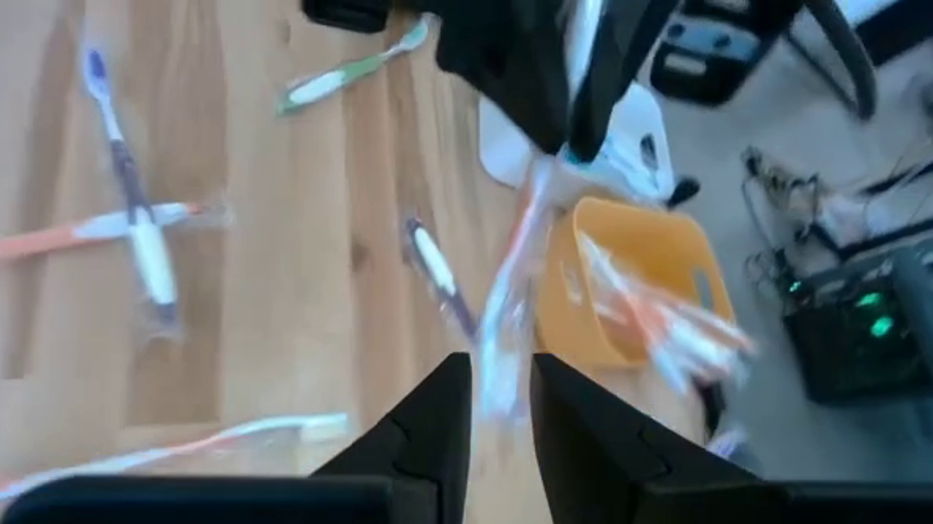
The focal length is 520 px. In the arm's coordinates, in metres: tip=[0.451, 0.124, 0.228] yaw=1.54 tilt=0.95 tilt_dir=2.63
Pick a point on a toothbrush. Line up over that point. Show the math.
Toothbrush: pixel (318, 87)
Going straight down, the gripper lands at: (244, 470)
Gap right in the picture: about 0.004 m
Gap up in the picture: about 0.289 m
Picture right, in the arm's axes = (cos(yaw), sin(yaw)) = (cos(1.54), sin(1.54)) = (0.031, 1.000)
Picture up, in the arm's axes = (-sin(yaw), cos(yaw)) = (-1.000, 0.031)
Move = gap right * picture right + gap up * picture up = 0.004 * (0.031, 1.000) + 0.289 * (-1.000, 0.031) = (-0.289, 0.013) m
Target = tip + move = (0.451, 0.124) + (-0.289, 0.013) = (0.162, 0.137) m
Distance to move = sqrt((-0.289)^2 + 0.013^2) = 0.289 m
Lined up before moving (within 0.02 m)? 0.289 >= 0.02, so no
